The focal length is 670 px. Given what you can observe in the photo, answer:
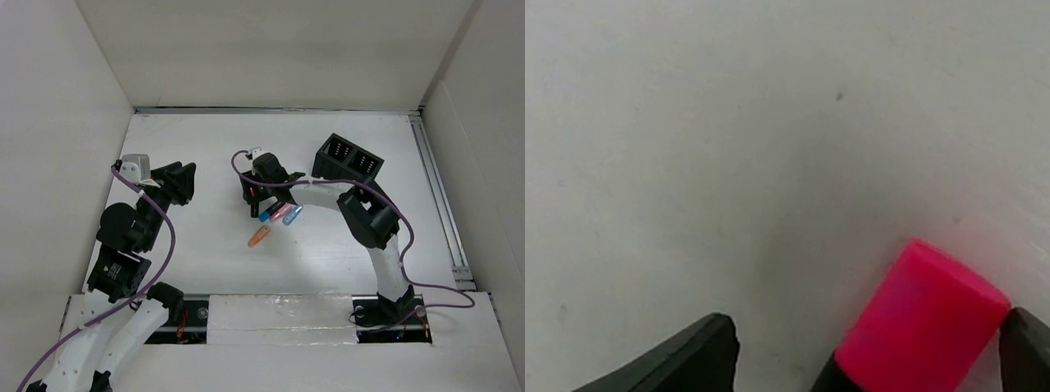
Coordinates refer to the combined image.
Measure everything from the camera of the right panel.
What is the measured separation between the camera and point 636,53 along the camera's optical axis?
0.577ft

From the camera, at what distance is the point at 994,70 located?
0.14 metres

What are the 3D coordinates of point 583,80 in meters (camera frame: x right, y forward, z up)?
(-0.051, 0.182, 0.029)

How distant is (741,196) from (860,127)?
0.03m

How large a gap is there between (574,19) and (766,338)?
94 mm

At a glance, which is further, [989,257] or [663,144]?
[663,144]

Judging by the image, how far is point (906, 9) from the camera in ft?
0.49

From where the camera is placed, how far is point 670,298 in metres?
0.18

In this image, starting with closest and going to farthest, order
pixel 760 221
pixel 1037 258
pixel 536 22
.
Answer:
pixel 1037 258
pixel 760 221
pixel 536 22

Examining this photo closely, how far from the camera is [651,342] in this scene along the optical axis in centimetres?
17.8

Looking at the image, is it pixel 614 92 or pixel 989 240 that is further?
pixel 614 92

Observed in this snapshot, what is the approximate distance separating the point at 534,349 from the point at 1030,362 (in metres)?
0.14

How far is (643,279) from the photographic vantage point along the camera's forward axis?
178 millimetres

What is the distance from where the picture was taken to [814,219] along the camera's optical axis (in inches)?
6.33

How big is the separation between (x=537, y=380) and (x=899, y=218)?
0.11 m

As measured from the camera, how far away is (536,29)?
0.19m

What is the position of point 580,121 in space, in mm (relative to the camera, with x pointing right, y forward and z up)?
(-52, 183, 19)
